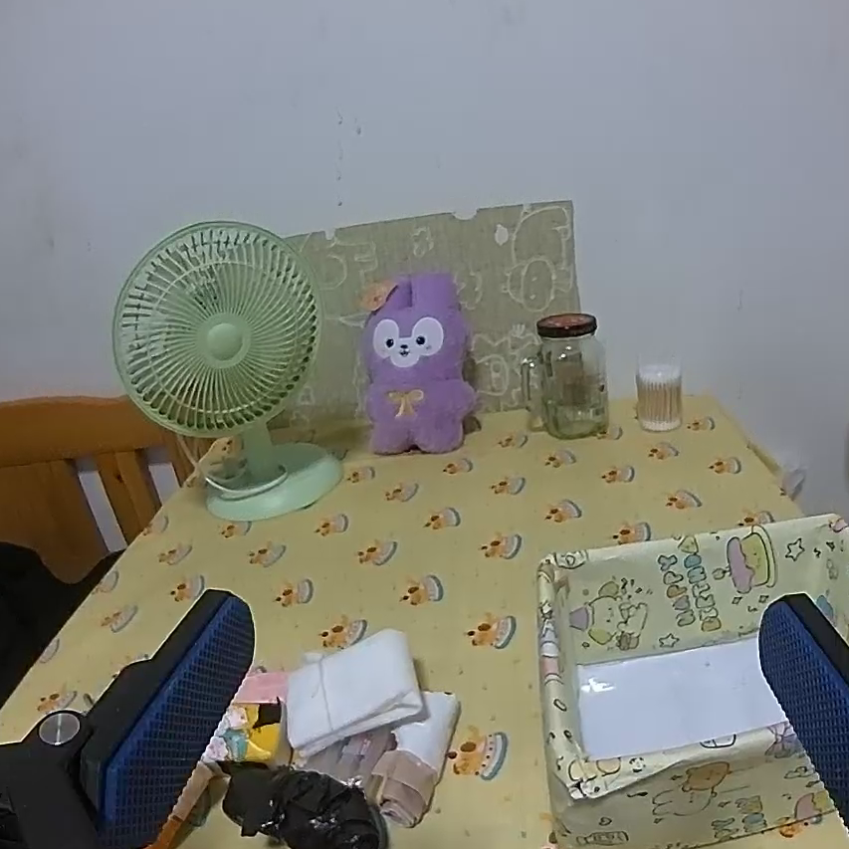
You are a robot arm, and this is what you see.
> Suppose you set the purple plush bunny and the towel located at (x=357, y=688) one over the other. Which one could fully conceal the other beneath it, the towel located at (x=357, y=688) or the purple plush bunny?
the purple plush bunny
> Which one is the better candidate to cover up the other by being placed over it, the towel located at (x=357, y=688) or the purple plush bunny?
the purple plush bunny
